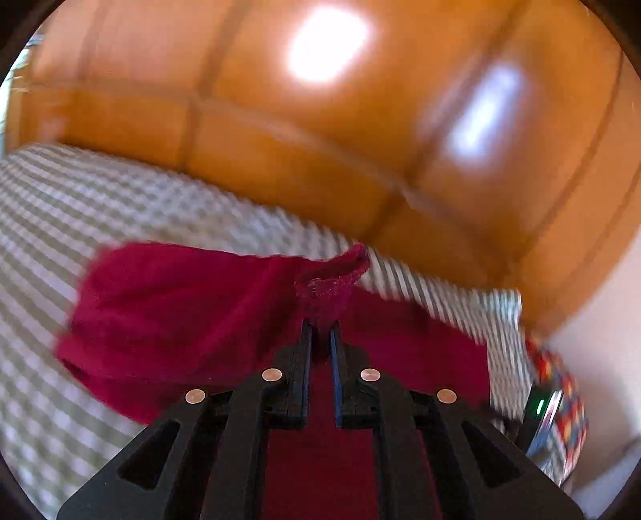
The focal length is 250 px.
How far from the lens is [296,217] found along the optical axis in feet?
1.431

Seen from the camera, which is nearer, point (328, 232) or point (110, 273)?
point (110, 273)

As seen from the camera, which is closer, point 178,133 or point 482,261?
point 178,133

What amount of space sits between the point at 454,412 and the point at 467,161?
48.5 cm

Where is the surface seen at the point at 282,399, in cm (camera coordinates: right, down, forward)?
(-1.2, 4.2, 7.0)

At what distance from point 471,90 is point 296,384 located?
0.507 metres

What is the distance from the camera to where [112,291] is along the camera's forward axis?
0.186 m

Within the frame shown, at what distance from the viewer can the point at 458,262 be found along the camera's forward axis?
1.792 ft

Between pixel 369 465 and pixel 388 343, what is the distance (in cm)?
16.3

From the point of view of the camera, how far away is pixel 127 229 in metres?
0.247

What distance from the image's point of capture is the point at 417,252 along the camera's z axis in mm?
527

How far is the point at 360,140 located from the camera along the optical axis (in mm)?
385

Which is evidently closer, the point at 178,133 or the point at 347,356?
the point at 347,356

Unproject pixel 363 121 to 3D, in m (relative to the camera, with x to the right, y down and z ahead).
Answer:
(0.070, -0.243, 0.363)

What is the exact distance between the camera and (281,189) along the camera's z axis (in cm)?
43.9

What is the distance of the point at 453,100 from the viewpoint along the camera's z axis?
0.322 m

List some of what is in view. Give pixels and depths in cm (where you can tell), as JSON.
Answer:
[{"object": "checked bedspread", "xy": [72, 208]}, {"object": "red garment", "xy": [180, 304], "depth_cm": 22.2}, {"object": "green light", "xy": [539, 408]}, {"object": "wooden headboard", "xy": [321, 132], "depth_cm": 37.7}]

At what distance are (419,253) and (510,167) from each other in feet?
0.971
